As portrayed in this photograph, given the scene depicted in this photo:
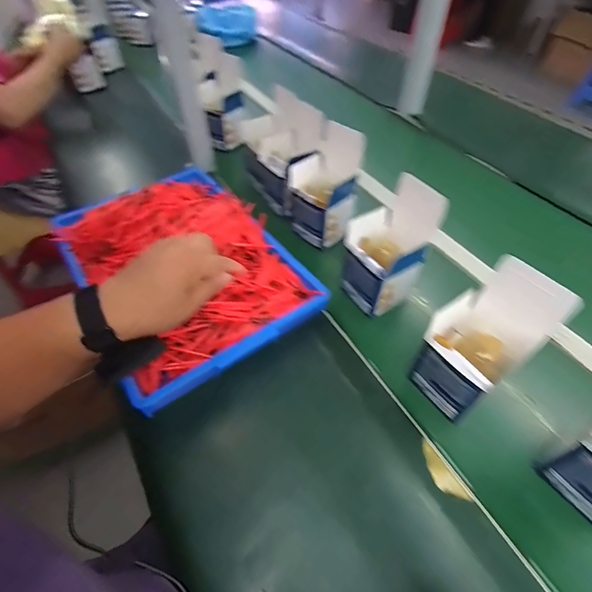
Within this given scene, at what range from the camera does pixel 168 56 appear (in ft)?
4.803

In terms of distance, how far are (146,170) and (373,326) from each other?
0.961 metres

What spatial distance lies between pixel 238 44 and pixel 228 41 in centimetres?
5.4

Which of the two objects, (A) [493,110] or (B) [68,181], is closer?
(B) [68,181]

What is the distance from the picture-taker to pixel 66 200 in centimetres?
105.9

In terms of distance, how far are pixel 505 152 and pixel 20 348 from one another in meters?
1.481

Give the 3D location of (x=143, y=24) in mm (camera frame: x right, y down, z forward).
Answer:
(-595, -1057, 1355)

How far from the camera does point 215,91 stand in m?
0.871

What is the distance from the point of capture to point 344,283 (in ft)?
1.807

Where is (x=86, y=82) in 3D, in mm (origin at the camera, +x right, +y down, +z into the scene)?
(-630, -640, 1044)

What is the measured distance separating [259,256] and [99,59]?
3.693 feet

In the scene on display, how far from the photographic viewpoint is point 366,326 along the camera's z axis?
0.574 metres

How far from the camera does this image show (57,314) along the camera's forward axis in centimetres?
33.1

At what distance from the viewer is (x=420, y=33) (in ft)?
2.745

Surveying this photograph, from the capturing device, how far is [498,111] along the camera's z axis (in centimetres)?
121.5

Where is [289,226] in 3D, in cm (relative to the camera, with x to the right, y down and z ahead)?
(-1.2, -13.8, 69.2)

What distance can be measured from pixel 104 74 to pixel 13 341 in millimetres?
1245

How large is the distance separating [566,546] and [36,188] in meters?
1.343

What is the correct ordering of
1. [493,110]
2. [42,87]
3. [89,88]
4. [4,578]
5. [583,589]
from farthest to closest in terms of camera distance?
1. [493,110]
2. [89,88]
3. [42,87]
4. [583,589]
5. [4,578]

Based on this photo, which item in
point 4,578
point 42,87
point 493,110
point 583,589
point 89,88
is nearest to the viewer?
point 4,578

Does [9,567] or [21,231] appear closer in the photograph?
[9,567]

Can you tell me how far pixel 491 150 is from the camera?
126.9 centimetres
